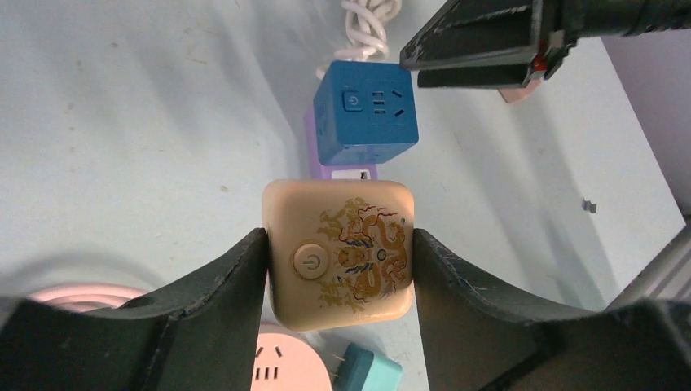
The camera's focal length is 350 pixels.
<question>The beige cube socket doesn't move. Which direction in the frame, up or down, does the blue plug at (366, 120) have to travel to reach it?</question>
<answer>down</answer>
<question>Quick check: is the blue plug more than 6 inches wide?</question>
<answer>no</answer>
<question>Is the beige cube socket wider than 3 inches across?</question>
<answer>no</answer>
